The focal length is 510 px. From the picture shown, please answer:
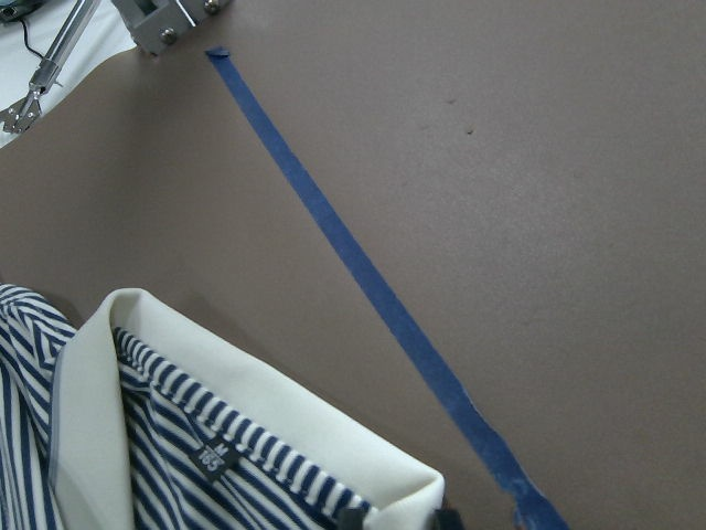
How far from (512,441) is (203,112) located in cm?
23.8

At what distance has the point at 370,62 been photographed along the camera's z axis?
0.268 m

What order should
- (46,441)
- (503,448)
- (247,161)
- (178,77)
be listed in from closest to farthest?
1. (503,448)
2. (46,441)
3. (247,161)
4. (178,77)

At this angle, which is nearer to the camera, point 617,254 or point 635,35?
point 617,254

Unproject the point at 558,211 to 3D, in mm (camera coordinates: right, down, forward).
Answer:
(79, -20, 198)

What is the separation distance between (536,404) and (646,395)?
0.033 meters

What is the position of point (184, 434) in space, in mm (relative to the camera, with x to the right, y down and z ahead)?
(-59, 59, 177)

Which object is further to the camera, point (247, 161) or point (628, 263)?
point (247, 161)

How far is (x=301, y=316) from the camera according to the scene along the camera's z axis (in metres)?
0.214

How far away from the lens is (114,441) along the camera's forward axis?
0.601ft

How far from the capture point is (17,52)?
0.413 m

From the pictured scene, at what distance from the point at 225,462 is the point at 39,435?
0.086 meters

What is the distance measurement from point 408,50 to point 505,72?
54mm

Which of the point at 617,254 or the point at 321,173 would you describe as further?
the point at 321,173

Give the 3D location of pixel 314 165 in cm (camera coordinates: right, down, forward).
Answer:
(-1.9, -4.8, 24.9)

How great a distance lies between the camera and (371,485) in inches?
6.20

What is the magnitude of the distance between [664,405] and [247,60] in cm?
27.1

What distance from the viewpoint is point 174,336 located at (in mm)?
194

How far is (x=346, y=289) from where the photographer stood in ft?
0.697

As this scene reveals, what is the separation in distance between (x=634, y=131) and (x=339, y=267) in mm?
130

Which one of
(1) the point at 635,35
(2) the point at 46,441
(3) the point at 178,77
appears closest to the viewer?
(2) the point at 46,441

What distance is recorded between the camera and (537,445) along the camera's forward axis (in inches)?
6.48

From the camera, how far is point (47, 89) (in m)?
0.365
